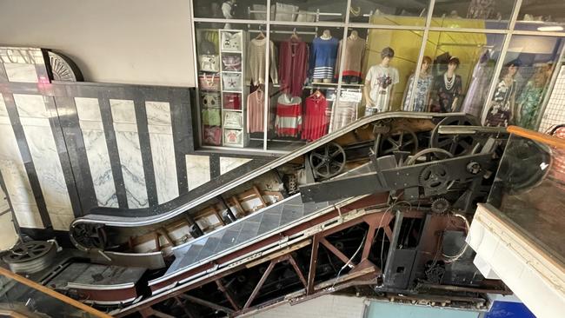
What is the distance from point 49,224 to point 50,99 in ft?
7.59

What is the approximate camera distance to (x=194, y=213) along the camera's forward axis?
14.5 ft

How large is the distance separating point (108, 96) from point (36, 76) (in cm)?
111

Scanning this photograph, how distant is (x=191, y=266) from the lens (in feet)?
11.0

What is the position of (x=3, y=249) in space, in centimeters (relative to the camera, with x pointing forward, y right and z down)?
(471, -485, 158)

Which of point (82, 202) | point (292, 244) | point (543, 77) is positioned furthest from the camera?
point (82, 202)

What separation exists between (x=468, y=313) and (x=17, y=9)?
730 centimetres

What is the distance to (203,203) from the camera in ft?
13.8

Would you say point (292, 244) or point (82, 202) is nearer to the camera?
point (292, 244)

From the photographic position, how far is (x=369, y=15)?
359 cm

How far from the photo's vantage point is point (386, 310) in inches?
134

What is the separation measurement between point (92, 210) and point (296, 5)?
4.61 m

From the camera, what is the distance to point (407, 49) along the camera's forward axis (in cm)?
366

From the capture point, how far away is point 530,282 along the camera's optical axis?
2.02m

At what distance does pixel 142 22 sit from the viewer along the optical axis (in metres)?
3.75

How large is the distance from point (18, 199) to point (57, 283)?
1876 mm

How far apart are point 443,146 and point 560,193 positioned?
3.26 feet

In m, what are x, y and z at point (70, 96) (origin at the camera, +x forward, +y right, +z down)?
(4.04, -3.15, -0.93)

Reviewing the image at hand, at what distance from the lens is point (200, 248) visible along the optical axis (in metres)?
3.76

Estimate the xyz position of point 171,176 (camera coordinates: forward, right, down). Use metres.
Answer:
(4.29, -1.75, 0.28)

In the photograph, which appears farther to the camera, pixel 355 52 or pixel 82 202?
pixel 82 202

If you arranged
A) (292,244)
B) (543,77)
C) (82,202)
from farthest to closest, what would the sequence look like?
(82,202) → (543,77) → (292,244)

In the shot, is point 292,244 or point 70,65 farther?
point 70,65
